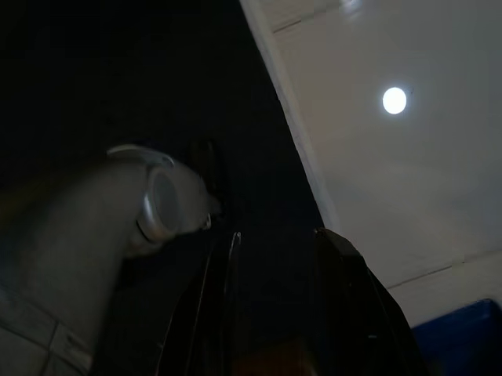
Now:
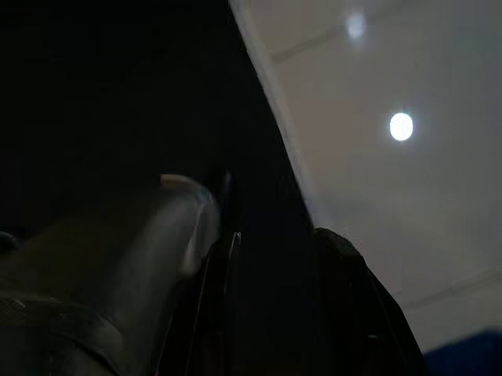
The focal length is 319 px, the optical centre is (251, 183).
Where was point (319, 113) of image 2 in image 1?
[315, 89]
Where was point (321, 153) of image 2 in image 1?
[318, 129]
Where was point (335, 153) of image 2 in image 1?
[332, 129]
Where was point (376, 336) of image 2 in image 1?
on the gripper
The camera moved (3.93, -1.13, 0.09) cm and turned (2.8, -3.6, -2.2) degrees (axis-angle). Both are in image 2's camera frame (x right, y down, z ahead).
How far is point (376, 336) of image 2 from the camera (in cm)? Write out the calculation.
In image 1: it moves with the camera, so can't triangulate
Depth ≈ 6.9 cm
